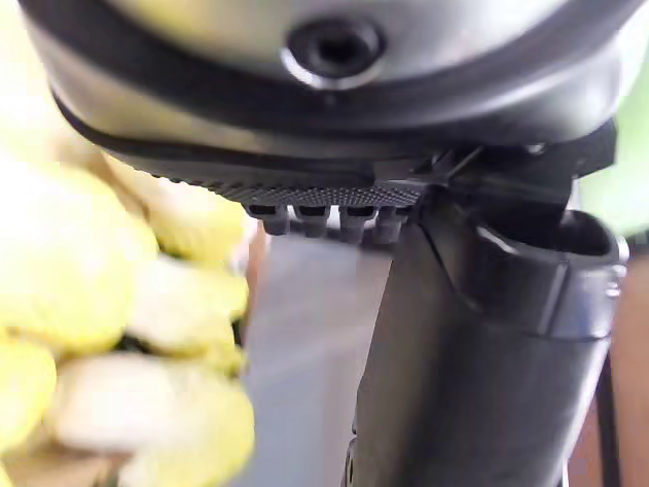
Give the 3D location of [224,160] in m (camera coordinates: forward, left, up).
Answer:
(0.057, 0.018, 0.015)

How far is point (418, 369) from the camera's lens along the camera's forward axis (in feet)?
0.20

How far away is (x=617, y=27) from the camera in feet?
0.13

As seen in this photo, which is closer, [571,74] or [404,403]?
[571,74]

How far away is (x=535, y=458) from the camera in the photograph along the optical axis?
0.05 metres

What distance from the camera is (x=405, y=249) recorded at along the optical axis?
7.1cm

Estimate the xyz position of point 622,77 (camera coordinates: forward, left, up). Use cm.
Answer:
(4.5, -4.5, 2.5)

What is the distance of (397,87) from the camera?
4.4 cm

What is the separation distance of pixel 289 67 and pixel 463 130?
26 mm

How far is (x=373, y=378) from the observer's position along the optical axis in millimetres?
81

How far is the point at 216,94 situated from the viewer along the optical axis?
4.5cm

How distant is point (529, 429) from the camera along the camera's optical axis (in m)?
0.05

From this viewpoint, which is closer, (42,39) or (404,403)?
(42,39)

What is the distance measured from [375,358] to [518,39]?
73mm

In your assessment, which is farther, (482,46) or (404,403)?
(404,403)

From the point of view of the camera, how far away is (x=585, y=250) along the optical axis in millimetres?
55

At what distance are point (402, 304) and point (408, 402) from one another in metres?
0.02

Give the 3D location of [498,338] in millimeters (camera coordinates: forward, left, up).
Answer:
(49, -29, -16)

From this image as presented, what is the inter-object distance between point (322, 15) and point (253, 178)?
1.20 inches

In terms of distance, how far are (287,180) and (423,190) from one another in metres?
0.03

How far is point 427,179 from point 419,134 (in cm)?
1.6
